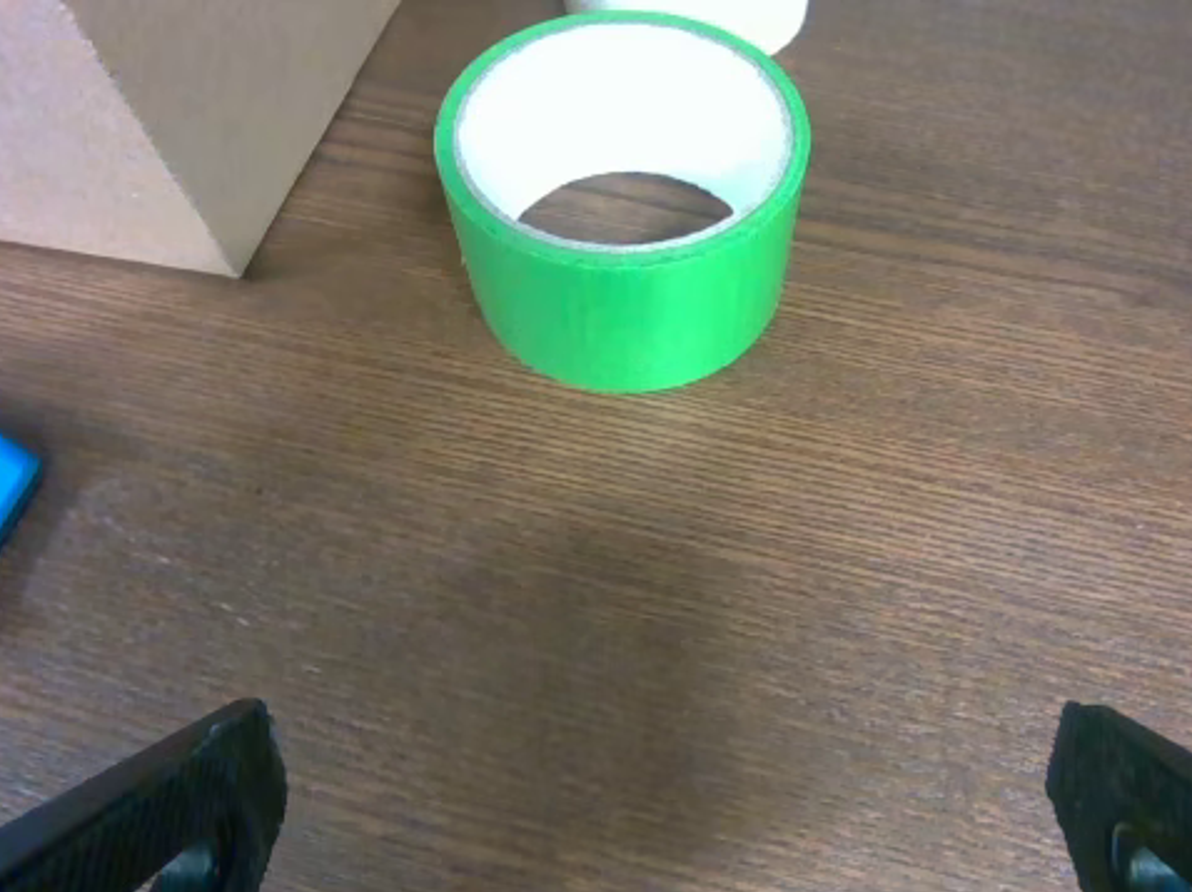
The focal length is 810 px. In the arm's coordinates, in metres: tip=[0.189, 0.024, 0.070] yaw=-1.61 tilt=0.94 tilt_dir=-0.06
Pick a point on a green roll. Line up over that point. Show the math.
Green roll: at (617, 90)
Spot straight below the gripper: (661, 809)
Offset right in the image ~ -0.016 m
Offset up in the image ~ 0.180 m
Image right, in the arm's axes = (cos(yaw), sin(yaw)) = (cos(-1.61), sin(-1.61)) = (-0.039, -0.999)
Image up, in the arm's axes = (-sin(yaw), cos(yaw)) = (0.999, -0.039)
Move = offset right * image right + offset up * image up = -0.016 * (-0.039, -0.999) + 0.180 * (0.999, -0.039) = (0.180, 0.009) m
Goal = tip + move = (0.189, 0.024) + (0.180, 0.009) = (0.369, 0.033) m
Length of the move = sqrt(0.180**2 + 0.009**2) = 0.180 m
Lined up already (within 0.02 m)? 0.180 >= 0.02, so no
